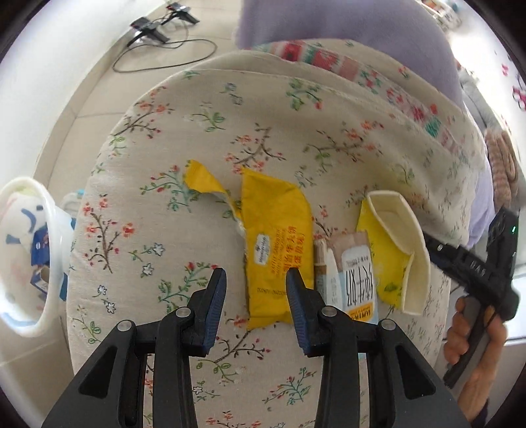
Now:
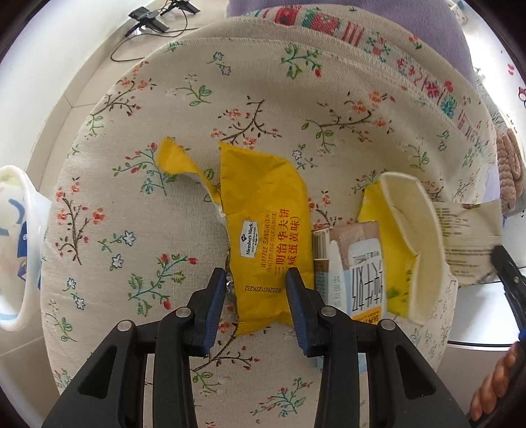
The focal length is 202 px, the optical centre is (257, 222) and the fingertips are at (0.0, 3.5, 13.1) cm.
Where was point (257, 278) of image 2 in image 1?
[267, 282]
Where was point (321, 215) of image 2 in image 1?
[320, 227]
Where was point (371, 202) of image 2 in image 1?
[366, 212]
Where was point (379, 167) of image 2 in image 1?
[370, 183]
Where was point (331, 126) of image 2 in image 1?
[328, 149]
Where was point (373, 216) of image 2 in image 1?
[364, 226]
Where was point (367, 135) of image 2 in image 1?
[359, 157]
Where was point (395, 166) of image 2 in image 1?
[384, 182]
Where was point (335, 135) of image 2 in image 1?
[331, 157]
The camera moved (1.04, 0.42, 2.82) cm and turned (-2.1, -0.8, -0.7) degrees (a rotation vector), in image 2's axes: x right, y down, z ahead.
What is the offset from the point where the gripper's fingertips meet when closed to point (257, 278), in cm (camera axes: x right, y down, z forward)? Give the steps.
Same point in image 1: (267, 282)
Lens distortion: too large to triangulate
Depth by eye ≈ 12.2 cm
Right of the camera = (x − centre x) × depth / focal length = (257 − 257) × 12.2 / 202 = 0.0 cm
Down from the camera = (y − centre y) × depth / focal length = (278 − 222) × 12.2 / 202 = 3.4 cm
Offset = (right, down, depth) − fingertips = (0.0, 3.4, 12.2) − (0.0, 3.5, 13.1) = (0.0, -0.1, -0.9) cm
If I closed now, would that point be between the fingertips? yes
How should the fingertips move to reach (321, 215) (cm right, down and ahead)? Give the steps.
Same point in image 1: (320, 227)
Lens distortion: small
Without the rotation = (320, 227) rotated by (2.1, 0.8, 0.7) degrees = (323, 220)
Disparity in y = 220 − 215 = 5 px, too small to triangulate
Depth by eye ≈ 15.7 cm
Right of the camera ≈ 5.2 cm
Down from the camera ≈ -0.5 cm
Offset = (right, down, depth) − fingertips = (5.2, -0.5, 15.7) − (0.0, 3.5, 13.1) = (5.2, -4.0, 2.6) cm
If I closed now, would that point be between the fingertips? no
